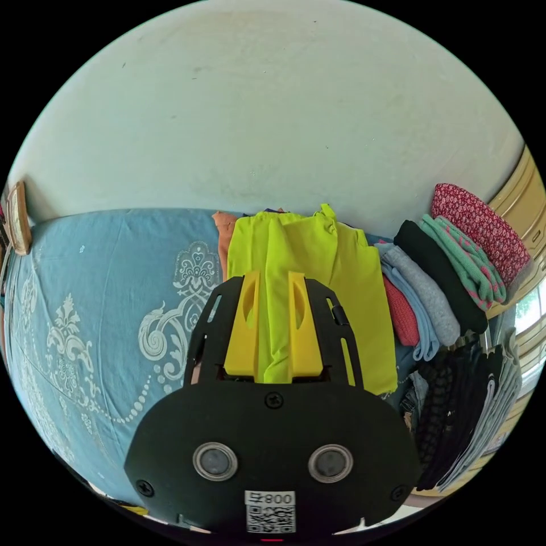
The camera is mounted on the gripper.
Measured from the camera, the closer of the spot at (155, 249) and the spot at (332, 185) is the spot at (155, 249).
The estimated depth of the spot at (349, 183) from the camera is 36.6 cm.
The spot at (188, 269) lies at roughly 32.2 cm from the camera.
The depth of the spot at (280, 190) is 37.6 cm.
The range from the camera to the spot at (298, 400) is 4.4 cm.
